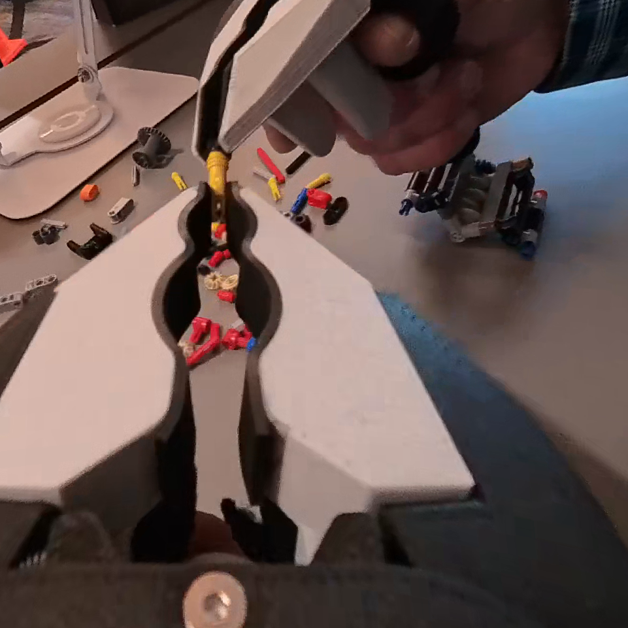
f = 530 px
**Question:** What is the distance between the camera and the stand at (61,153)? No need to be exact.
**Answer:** Approximately 17 in

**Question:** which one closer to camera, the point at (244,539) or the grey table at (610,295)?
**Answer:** The point at (244,539)

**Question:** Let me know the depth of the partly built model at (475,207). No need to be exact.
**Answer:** Approximately 12 in

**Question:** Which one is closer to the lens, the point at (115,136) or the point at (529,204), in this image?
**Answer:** The point at (529,204)

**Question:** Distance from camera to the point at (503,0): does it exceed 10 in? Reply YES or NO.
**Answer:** NO

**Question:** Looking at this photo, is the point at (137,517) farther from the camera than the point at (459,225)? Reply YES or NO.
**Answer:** NO

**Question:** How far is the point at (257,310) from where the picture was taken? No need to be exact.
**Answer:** Approximately 4 in

